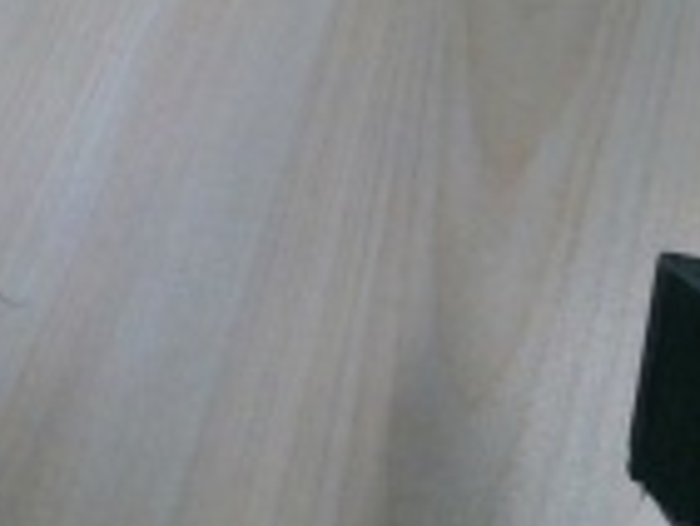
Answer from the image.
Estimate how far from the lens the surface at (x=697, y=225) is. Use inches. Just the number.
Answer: 7.3
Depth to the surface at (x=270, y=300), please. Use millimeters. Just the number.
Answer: 175
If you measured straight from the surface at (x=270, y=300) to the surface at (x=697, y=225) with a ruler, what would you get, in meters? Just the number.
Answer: 0.071
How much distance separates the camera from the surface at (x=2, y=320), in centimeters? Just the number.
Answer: 17.1
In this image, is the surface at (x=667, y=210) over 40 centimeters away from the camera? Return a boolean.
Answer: false
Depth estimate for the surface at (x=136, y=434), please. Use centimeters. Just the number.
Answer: 16.2
